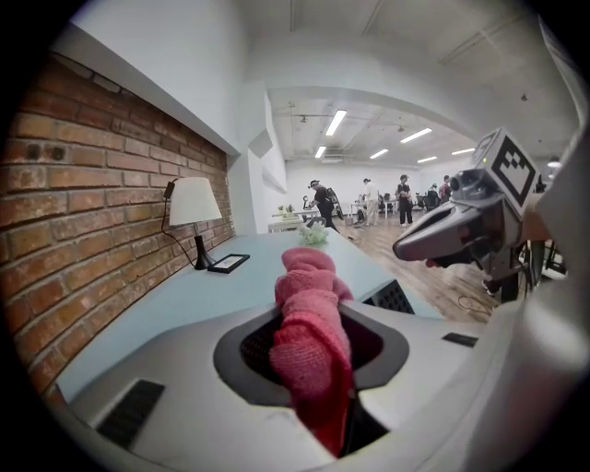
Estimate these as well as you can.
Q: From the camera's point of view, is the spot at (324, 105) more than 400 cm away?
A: no
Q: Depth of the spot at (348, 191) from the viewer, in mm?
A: approx. 4949 mm
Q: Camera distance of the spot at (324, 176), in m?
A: approx. 4.920 m
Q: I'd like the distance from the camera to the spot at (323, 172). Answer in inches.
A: approx. 192.8 in
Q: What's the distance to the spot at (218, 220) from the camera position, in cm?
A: approx. 85.9 cm
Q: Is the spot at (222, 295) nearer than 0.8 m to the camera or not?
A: yes
